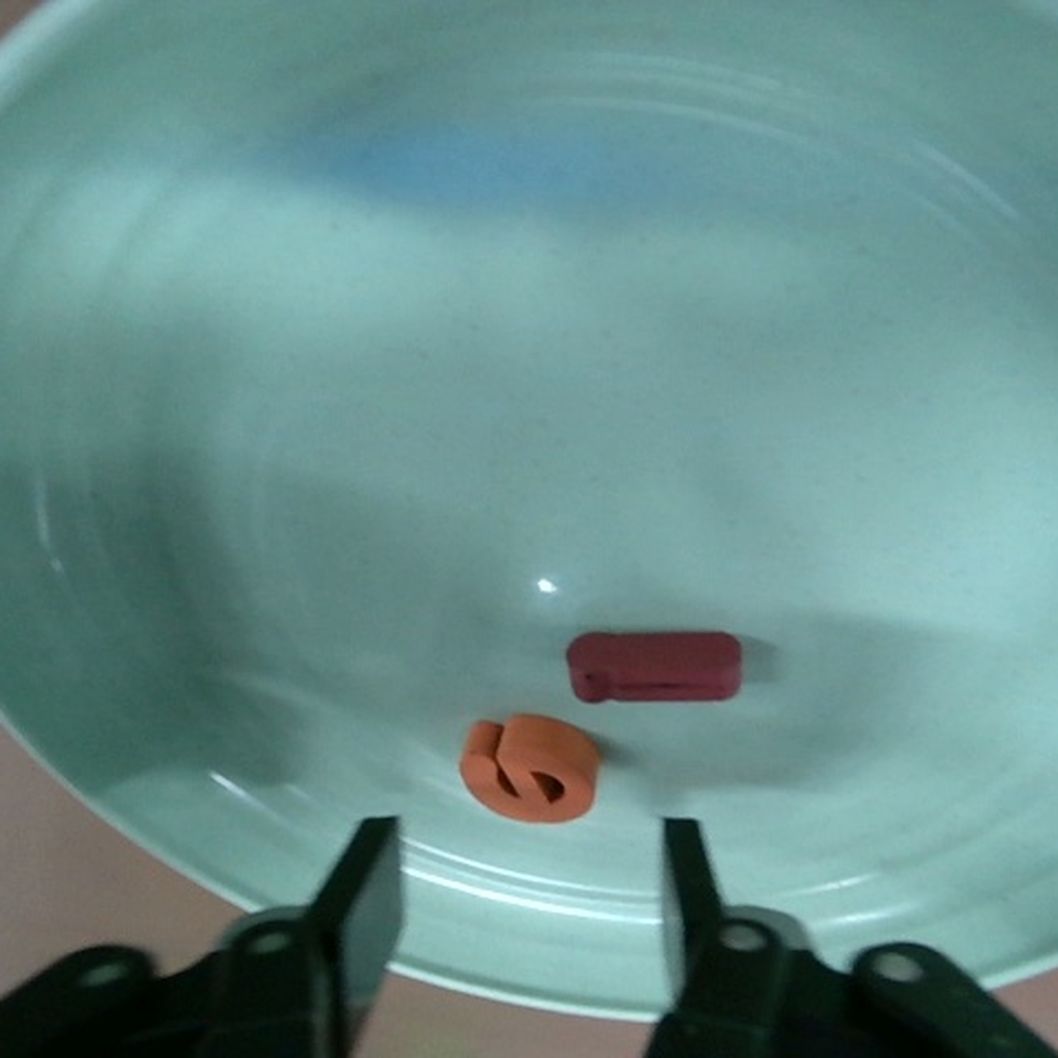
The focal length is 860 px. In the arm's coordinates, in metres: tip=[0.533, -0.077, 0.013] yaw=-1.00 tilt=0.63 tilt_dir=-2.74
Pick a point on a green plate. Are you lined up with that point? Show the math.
Green plate: pixel (135, 441)
Going straight down, the gripper lands at: (534, 829)
Offset right in the picture ≈ -0.051 m
Offset up in the picture ≈ 0.089 m
Picture right, in the arm's axes = (cos(yaw), sin(yaw)) = (cos(-1.00), sin(-1.00)) = (0.540, -0.841)
Picture up, in the arm's axes = (-sin(yaw), cos(yaw)) = (0.841, 0.540)
Move = offset right × picture right + offset up × picture up = -0.051 × (0.540, -0.841) + 0.089 × (0.841, 0.540) = (0.047, 0.091) m
Target = tip + move = (0.533, -0.077) + (0.047, 0.091) = (0.580, 0.014) m
Distance to move = √(0.047² + 0.091²) = 0.102 m
Lined up (within 0.02 m)? 0.102 ≥ 0.02, so no
